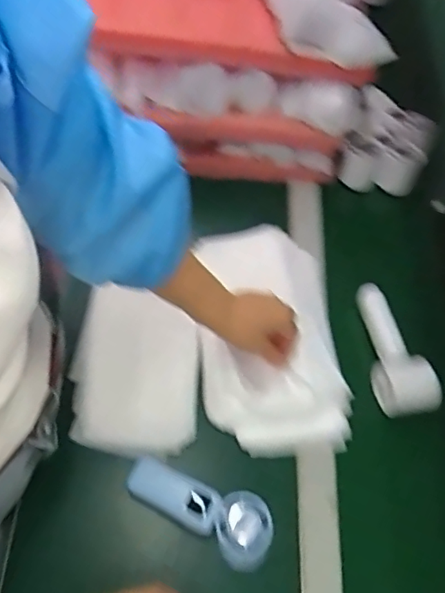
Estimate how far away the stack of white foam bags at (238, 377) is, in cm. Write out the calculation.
Edges: (260, 225), (282, 456)
True span ~ 28.1 cm
Apparent span = sqrt((282 - 260)**2 + (456 - 225)**2) = 232 px
Focal length ~ 540 px
Depth = focal length * true span / apparent span = 540 * 28.1 / 232 = 65.4 cm
